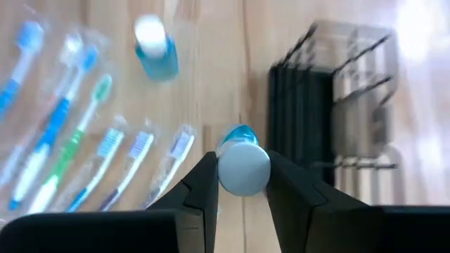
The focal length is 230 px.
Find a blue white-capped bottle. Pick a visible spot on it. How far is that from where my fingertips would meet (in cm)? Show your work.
Where the fingertips would meet: at (246, 163), depth ≈ 10.9 cm
Blue white-capped bottle: at (242, 163), depth ≈ 9.6 cm
Ahead = object depth − fingertip depth = 9.6 − 10.9 = -1.3 cm
Right of the fingertips ≈ -0.3 cm
Down from the fingertips ≈ -0.2 cm
Total distance = √(ahead² + right² + down²) = √((-1.3)² + (-0.3)² + (-0.2)²) = 1.3 cm
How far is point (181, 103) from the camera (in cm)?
26.6
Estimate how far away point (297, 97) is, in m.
0.276
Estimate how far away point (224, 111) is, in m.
0.272
